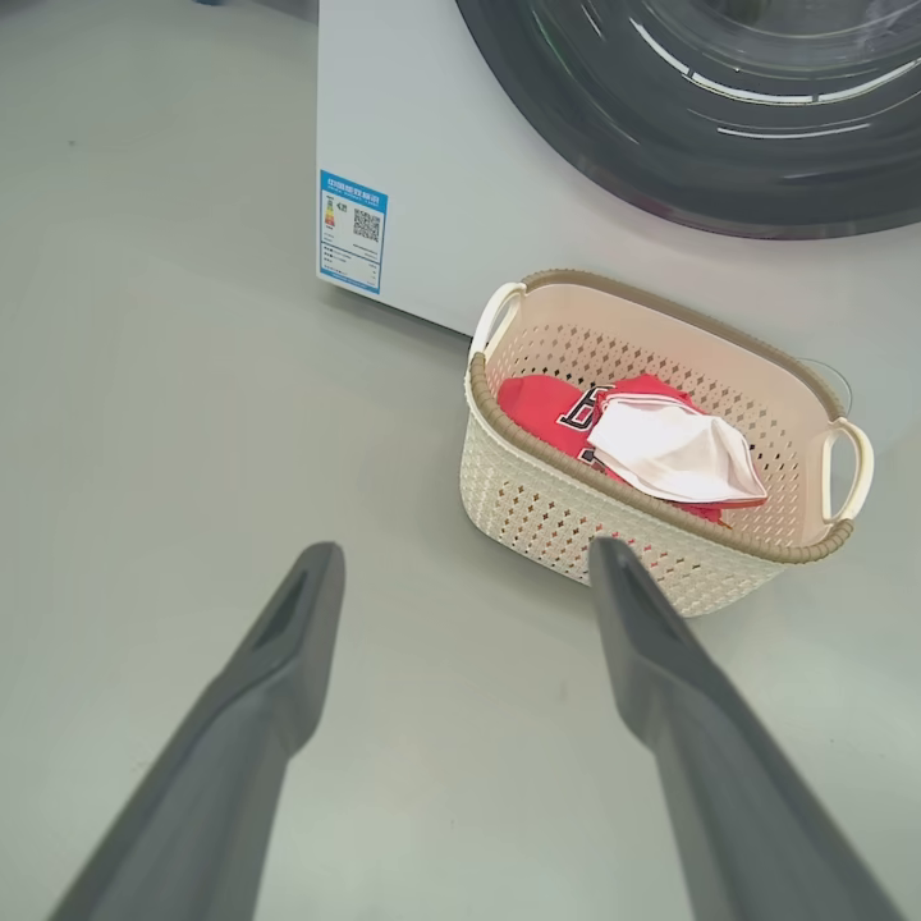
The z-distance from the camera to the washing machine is 378 mm.
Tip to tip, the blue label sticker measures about 94 mm.
